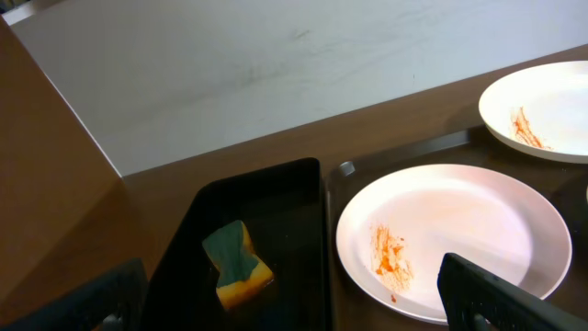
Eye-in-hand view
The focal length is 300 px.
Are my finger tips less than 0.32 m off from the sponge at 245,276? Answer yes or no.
Yes.
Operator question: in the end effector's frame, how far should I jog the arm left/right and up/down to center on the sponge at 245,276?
Left: 0.049 m, down: 0.157 m.
